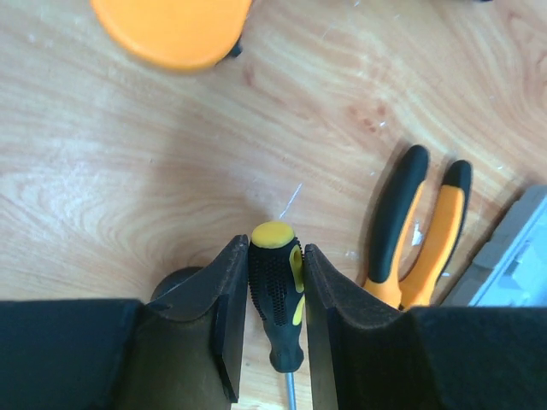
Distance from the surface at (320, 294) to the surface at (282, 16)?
Around 13 centimetres.

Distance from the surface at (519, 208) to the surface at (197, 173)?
Around 22 centimetres.

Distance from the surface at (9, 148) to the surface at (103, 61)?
Around 5 centimetres.

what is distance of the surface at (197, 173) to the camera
It's roughly 16 centimetres from the lens.

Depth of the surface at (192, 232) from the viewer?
16 centimetres, roughly.

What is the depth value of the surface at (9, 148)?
It's roughly 13 centimetres from the lens.

